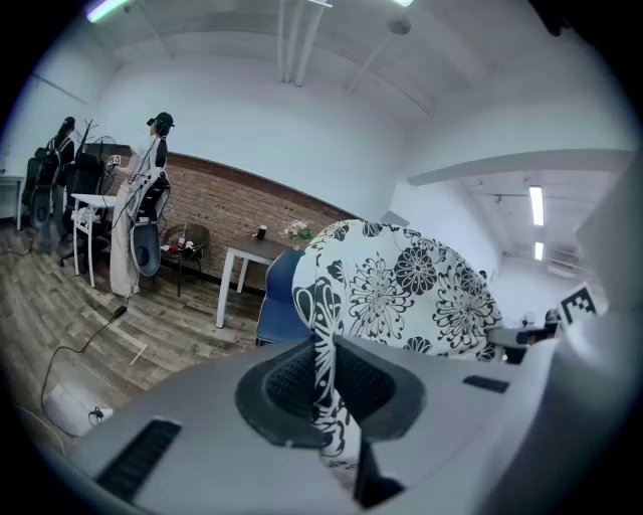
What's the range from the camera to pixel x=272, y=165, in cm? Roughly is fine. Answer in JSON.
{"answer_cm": 141}
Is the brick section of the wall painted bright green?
No, it is reddish-brown.
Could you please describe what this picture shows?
A wide-angle view shows a room with white upper walls, a brick lower section and a wood-look floor, where people stand near tables and chairs on the left and a black-and-white floral-patterned item is held close to the camera.
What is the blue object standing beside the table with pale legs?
A chair.
